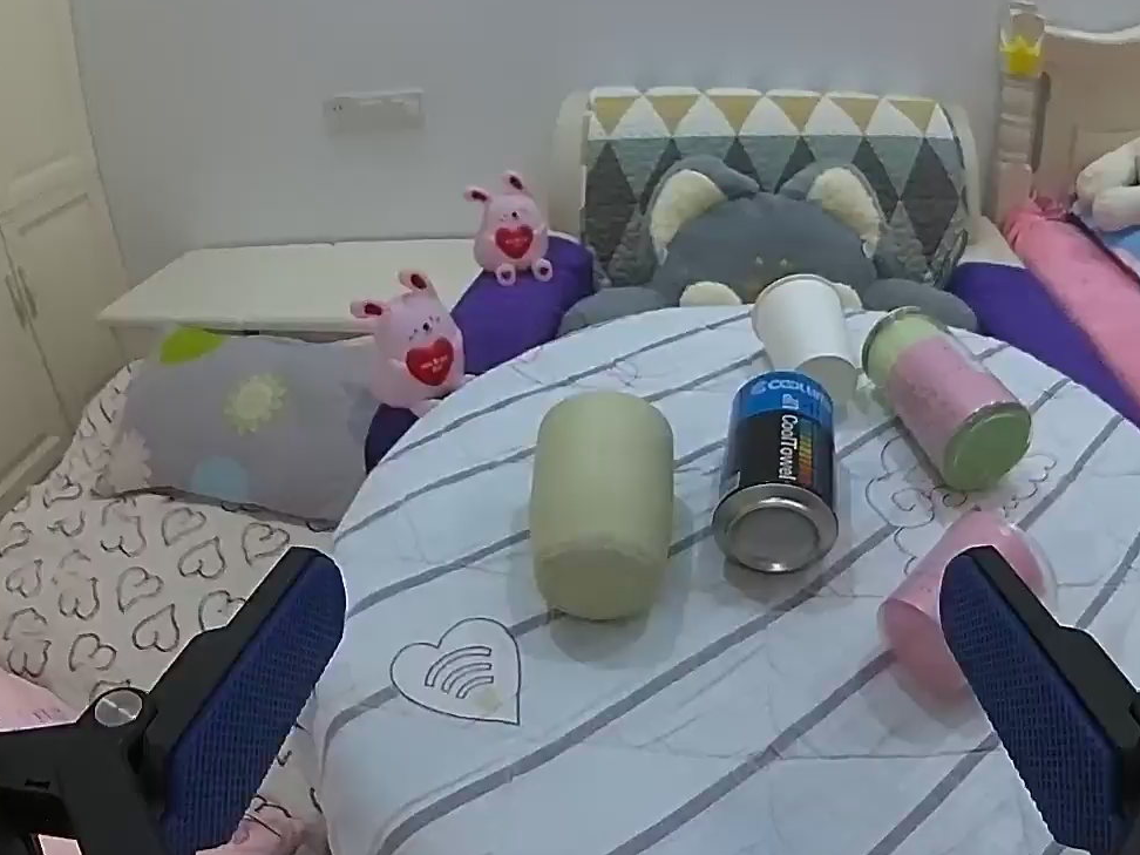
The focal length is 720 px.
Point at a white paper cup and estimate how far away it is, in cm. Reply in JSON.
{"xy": [800, 321], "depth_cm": 50.2}
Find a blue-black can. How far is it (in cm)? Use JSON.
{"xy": [773, 523], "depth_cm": 34.8}
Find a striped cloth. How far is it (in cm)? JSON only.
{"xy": [689, 841], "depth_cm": 23.3}
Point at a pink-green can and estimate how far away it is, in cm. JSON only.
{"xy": [962, 416], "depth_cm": 38.7}
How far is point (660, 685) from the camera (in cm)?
30.4
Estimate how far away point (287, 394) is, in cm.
106.1
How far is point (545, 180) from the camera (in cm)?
143.1
